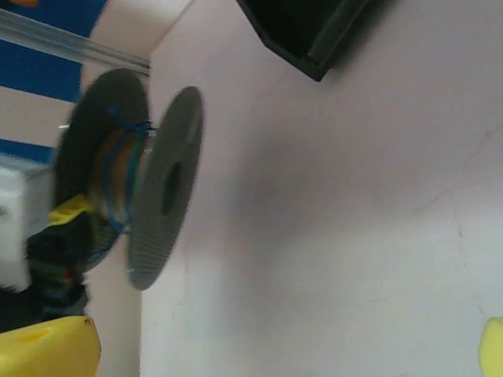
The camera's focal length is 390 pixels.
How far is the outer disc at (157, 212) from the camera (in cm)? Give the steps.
Real span: about 18.2 cm
Edge pixels: (132, 285), (199, 92)
Span in pixels = sqrt((199 - 132)^2 + (285 - 92)^2) = 204 px
Depth = focal length * real span / span in pixels = 390 * 18.2 / 204 = 34.8 cm
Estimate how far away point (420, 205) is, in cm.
31.9
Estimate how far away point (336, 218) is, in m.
0.391
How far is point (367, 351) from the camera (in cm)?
34.4
